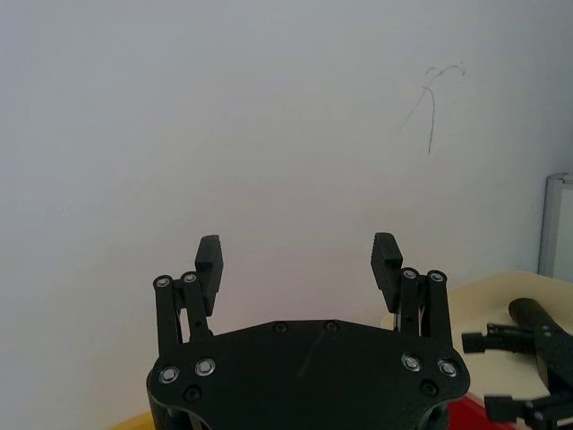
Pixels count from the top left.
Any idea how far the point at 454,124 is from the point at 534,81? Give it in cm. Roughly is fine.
roughly 25 centimeters
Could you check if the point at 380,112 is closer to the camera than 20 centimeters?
no
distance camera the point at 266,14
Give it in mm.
roughly 404 millimeters
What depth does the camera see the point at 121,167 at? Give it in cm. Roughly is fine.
roughly 36 centimeters
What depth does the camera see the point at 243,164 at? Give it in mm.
roughly 432 millimeters
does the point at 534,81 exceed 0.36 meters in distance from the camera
yes
